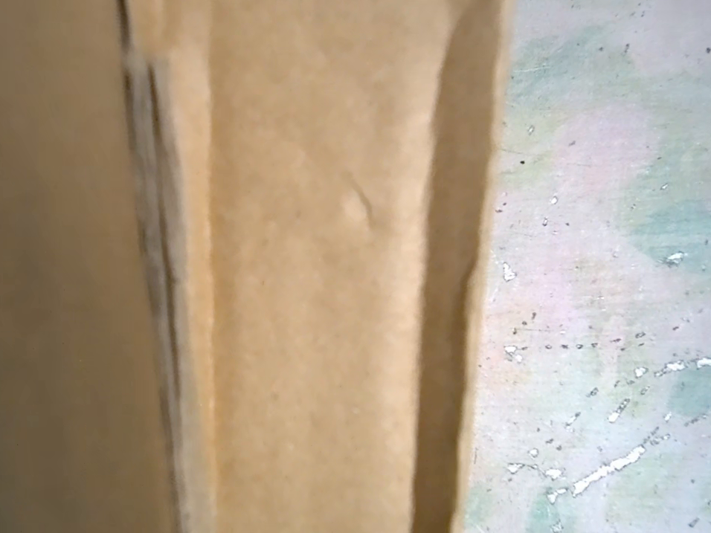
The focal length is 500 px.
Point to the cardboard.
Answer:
(306, 320)

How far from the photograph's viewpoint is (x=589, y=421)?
0.21 meters

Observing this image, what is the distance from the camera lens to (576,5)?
0.22m

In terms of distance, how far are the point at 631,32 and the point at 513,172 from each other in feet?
0.21

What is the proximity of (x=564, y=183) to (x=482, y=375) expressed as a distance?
3.13 inches

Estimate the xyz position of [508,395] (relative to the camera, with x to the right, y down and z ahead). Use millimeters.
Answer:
(63, 53, 214)

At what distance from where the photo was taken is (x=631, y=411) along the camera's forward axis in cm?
21.3

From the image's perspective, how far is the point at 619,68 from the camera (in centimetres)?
22.0

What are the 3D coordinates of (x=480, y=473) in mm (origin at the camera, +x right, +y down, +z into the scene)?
(53, 85, 213)

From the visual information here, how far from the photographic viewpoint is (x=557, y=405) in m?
0.21

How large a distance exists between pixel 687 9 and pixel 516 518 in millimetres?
199

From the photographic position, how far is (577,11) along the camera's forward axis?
0.22 m

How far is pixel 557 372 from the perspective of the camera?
0.21 meters

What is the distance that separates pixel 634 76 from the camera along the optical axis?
22.0 cm

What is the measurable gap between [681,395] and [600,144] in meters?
0.10
